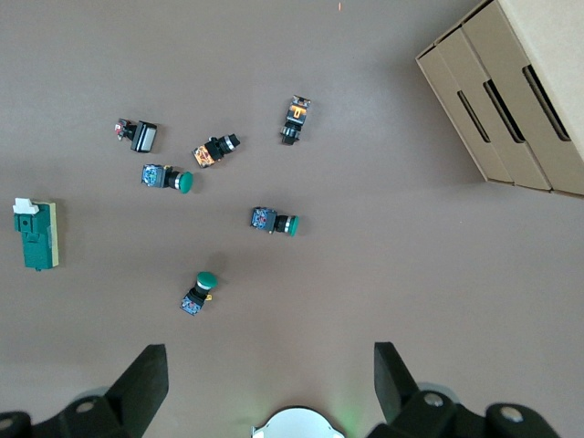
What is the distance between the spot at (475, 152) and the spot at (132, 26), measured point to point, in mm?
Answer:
The 3D distance between the spot at (475, 152) and the spot at (132, 26) comes to 600 mm.
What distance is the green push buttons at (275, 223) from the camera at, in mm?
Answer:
The green push buttons at (275, 223) lies at roughly 610 mm from the camera.
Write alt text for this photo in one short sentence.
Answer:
Top-down view of small electrical-looking parts scattered on a grey surface, with a cabinet-like object at the upper right and dark gripper fingers at the bottom.
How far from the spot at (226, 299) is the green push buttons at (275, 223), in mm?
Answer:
In the real scene, the green push buttons at (275, 223) and the spot at (226, 299) are separated by 183 mm, point to point.
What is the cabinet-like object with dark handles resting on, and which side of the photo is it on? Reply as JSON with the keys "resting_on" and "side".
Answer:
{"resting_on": "plain grey surface", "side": "right"}
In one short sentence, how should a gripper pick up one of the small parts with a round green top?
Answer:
Close the fingers gently around the sides of its body, keeping clear of the round green top so it isn't pressed.
